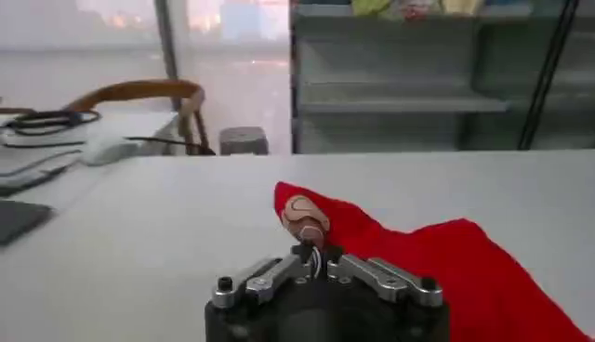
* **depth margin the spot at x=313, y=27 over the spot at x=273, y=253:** 110.5 cm
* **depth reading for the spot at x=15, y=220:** 39.9 cm
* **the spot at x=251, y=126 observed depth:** 176.5 cm
